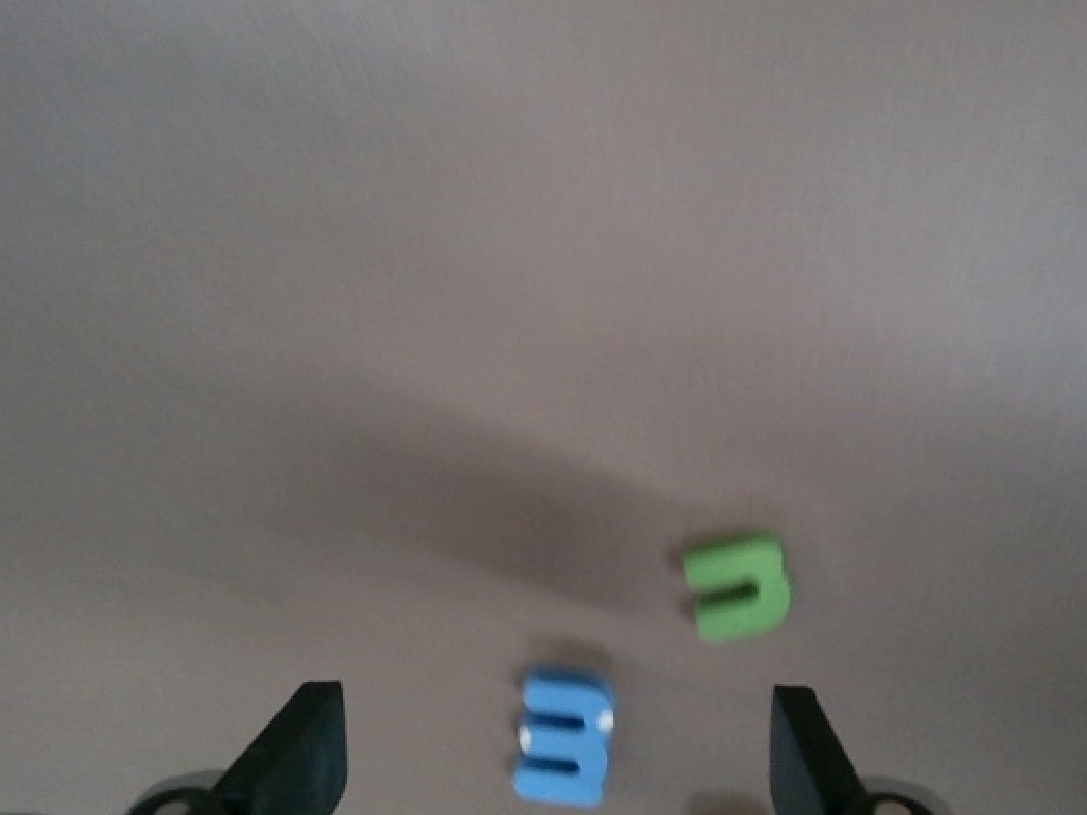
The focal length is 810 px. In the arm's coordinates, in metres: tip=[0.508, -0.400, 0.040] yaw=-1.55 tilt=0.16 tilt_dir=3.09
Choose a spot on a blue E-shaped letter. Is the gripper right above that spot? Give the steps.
Blue E-shaped letter: at (564, 734)
Where the gripper would land: (569, 627)
Error right in the image ≈ -0.002 m
Error up in the image ≈ -0.027 m
Image right, in the arm's axes = (cos(yaw), sin(yaw)) = (cos(-1.55), sin(-1.55)) = (0.021, -1.000)
Image up, in the arm's axes = (-sin(yaw), cos(yaw)) = (1.000, 0.021)
Move = error right × image right + error up × image up = -0.002 × (0.021, -1.000) + (-0.027) × (1.000, 0.021) = (-0.027, 0.001) m
Target = tip + move = (0.508, -0.400) + (-0.027, 0.001) = (0.481, -0.399) m
Distance to move = √((-0.027)² + 0.001²) = 0.027 m
Lined up (within 0.02 m)? 0.027 ≥ 0.02, so no
